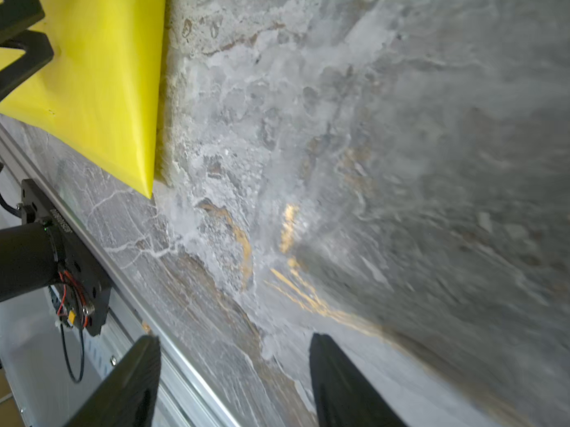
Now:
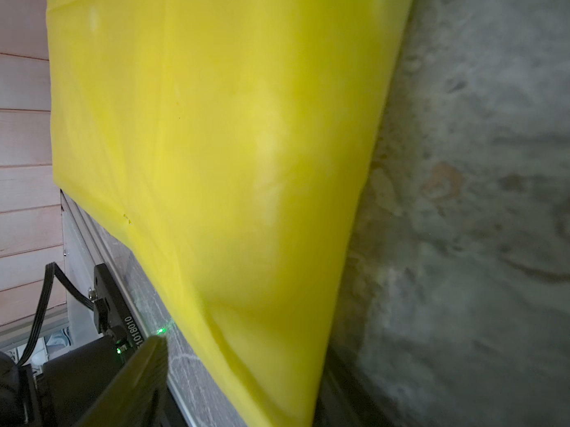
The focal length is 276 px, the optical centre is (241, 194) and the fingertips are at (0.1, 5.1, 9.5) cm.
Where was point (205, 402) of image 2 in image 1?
[109, 230]
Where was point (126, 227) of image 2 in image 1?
[52, 118]
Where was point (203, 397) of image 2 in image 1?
[107, 228]
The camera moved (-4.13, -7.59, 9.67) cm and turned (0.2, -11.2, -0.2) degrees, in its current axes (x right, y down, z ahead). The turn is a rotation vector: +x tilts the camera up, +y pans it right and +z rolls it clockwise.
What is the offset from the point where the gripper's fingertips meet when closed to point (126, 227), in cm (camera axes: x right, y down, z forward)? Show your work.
Same point in image 1: (52, 118)
Lens distortion: small, but non-square pixels can throw off triangulation
Depth: about 15.5 cm
Right of the camera = (x - centre x) * depth / focal length = (126 - 241) * 15.5 / 276 = -6.5 cm
Down from the camera = (y - centre y) * depth / focal length = (227 - 194) * 15.5 / 276 = 1.9 cm
Offset = (right, down, depth) - fingertips = (-6.5, 1.9, 15.5) - (0.1, 5.1, 9.5) = (-6.6, -3.2, 6.0) cm
Is that point where the fingertips would close? no
